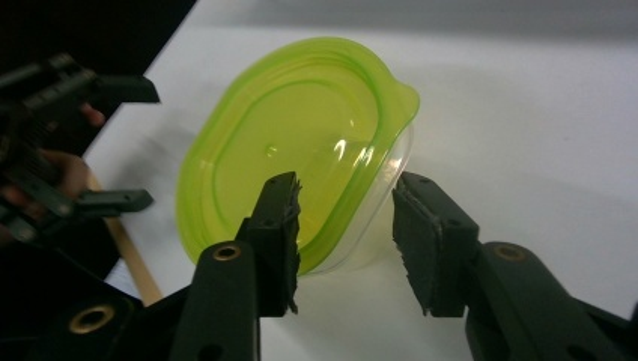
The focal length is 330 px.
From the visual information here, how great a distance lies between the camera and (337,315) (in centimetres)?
15.3

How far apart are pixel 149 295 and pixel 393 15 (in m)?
0.255

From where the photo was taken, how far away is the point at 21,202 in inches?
7.98

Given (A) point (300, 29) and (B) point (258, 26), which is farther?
(B) point (258, 26)

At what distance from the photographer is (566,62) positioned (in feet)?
0.465

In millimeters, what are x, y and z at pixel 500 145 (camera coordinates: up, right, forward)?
(15, 80, 143)

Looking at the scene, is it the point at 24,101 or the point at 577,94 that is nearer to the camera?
the point at 577,94

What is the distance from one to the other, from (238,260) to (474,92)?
144mm

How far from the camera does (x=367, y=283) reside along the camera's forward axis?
15.1cm

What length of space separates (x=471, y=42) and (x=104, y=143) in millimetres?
407

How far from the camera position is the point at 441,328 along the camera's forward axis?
0.419ft

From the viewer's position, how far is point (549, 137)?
0.439ft

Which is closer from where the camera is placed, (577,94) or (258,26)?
(577,94)

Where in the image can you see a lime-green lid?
(301, 151)

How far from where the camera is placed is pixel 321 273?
6.50 inches

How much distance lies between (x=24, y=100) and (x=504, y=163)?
11.75 inches

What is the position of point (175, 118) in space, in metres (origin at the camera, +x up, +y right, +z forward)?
(0.060, -0.139, 0.318)

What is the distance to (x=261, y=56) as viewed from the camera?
0.913ft
